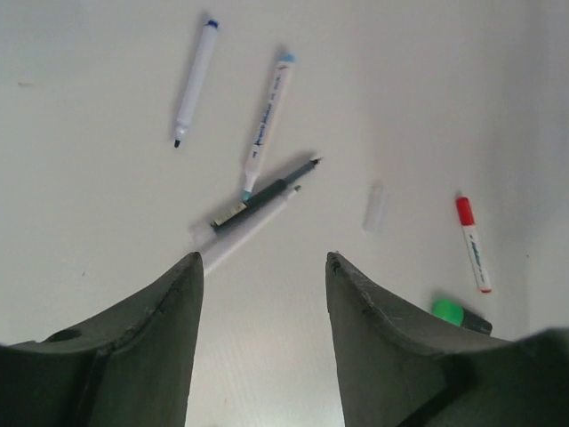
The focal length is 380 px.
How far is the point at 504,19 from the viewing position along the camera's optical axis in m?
0.421

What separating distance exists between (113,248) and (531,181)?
48.5 cm

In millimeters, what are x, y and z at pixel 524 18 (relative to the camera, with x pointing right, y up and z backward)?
(271, 221, -441)

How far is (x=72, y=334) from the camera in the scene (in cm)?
7.2

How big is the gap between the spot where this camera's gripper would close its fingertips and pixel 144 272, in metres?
0.134

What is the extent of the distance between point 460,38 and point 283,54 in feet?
0.690

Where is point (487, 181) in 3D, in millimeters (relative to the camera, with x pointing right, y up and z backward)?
(227, 35, -436)

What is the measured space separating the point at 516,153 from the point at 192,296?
1.520ft

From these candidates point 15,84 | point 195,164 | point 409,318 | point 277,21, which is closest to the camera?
point 409,318

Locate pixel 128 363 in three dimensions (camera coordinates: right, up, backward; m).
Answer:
(-0.028, -0.027, -0.066)

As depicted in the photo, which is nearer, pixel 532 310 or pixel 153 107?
pixel 153 107

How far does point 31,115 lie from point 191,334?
0.172 metres

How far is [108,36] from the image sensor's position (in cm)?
22.5

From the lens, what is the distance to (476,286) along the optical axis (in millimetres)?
447

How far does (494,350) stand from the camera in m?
0.044

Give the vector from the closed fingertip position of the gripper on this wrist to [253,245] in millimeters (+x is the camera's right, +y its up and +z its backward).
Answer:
(-16, -6, -142)

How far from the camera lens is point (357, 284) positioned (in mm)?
109

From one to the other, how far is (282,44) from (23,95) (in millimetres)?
175

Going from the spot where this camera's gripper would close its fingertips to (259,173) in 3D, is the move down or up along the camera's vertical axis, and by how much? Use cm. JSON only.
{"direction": "up", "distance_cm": 4.8}

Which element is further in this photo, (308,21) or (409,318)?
(308,21)

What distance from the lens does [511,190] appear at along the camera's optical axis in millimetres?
463

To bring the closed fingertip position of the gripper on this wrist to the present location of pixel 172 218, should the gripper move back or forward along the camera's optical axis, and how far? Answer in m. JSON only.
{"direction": "forward", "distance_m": 0.107}

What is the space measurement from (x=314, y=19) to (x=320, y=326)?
25.3 centimetres

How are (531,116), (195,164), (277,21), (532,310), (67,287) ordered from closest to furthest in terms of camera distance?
1. (67,287)
2. (195,164)
3. (277,21)
4. (531,116)
5. (532,310)

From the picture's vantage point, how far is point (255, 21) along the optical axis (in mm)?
273

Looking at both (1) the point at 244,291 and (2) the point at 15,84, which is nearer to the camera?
(2) the point at 15,84

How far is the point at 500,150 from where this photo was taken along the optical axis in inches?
17.43
